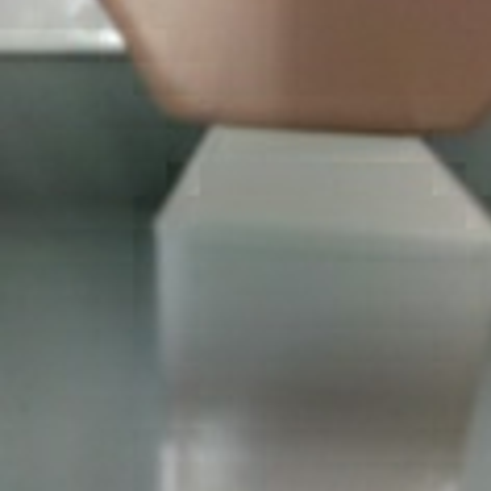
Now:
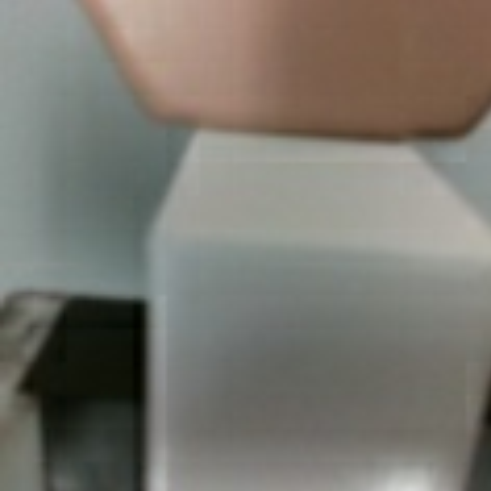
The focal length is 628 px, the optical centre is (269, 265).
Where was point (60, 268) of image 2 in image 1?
out of view
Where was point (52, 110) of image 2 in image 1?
out of view
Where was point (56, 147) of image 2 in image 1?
out of view
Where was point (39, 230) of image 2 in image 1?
out of view
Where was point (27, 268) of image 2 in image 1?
out of view
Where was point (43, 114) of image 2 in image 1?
out of view
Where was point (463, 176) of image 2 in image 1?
out of view
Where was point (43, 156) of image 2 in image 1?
out of view
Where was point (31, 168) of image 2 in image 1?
out of view
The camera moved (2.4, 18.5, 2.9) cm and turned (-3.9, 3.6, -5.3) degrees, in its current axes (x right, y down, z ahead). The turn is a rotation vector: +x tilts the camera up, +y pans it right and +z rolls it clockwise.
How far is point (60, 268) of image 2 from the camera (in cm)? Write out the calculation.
Match in image 1: out of view, so can't triangulate
Depth by eye ≈ 18.4 cm
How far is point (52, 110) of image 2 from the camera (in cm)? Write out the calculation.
Match in image 1: out of view, so can't triangulate
Depth by eye ≈ 16.4 cm
